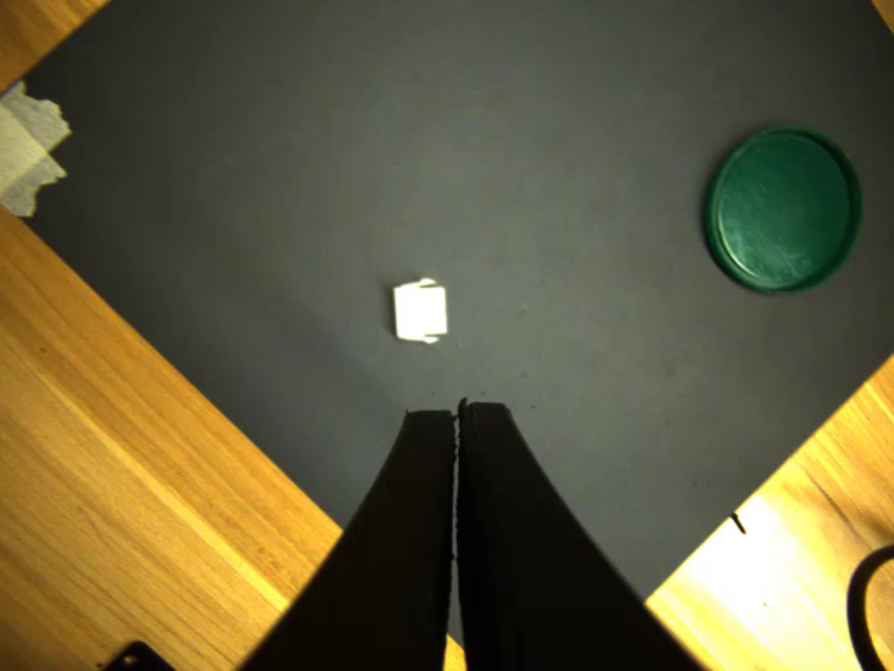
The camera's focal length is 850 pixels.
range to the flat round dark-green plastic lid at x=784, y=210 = 0.381 metres
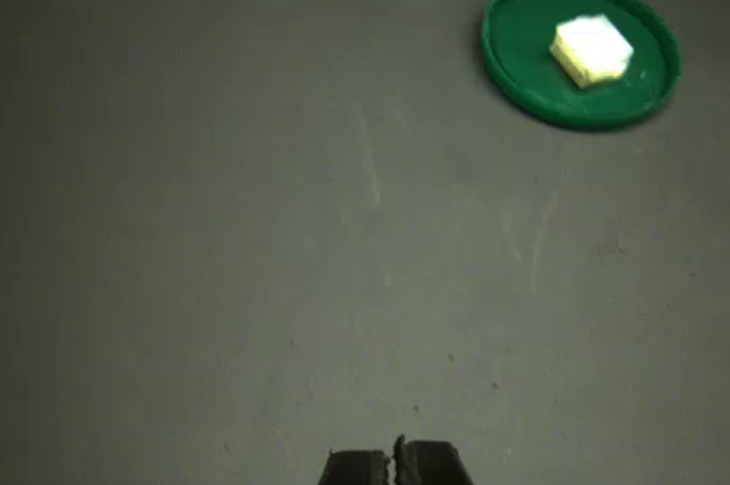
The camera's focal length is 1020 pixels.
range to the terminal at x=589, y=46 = 0.426 metres
